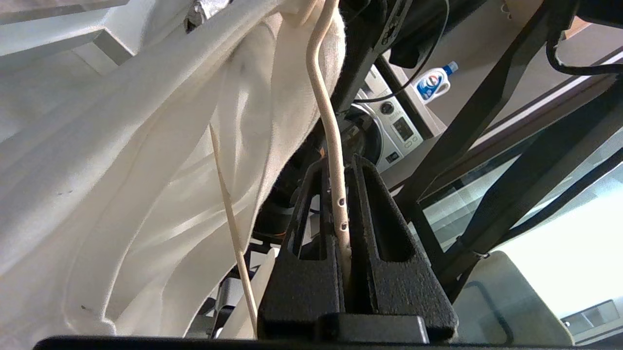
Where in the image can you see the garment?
(121, 170)

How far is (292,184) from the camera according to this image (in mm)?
530
